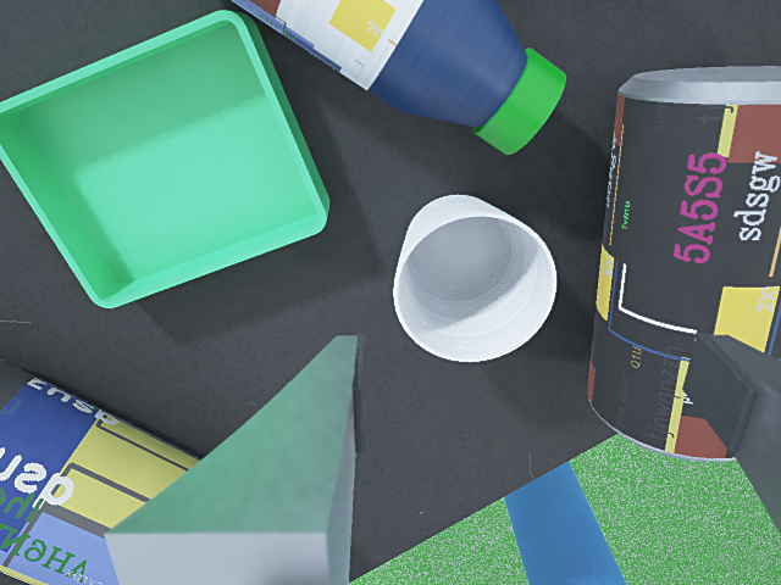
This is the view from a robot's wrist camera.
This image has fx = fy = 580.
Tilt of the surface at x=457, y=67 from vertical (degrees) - 68°
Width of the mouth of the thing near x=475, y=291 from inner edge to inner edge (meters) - 0.05 m
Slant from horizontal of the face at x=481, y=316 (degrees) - 82°
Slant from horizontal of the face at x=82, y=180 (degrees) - 0°
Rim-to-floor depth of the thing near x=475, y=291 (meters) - 0.04 m
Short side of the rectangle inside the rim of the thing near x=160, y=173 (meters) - 0.07 m
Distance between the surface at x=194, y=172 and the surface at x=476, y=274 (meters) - 0.11 m
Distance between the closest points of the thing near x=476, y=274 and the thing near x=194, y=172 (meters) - 0.03 m
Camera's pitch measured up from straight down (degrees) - 24°
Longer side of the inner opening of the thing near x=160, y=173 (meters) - 0.09 m
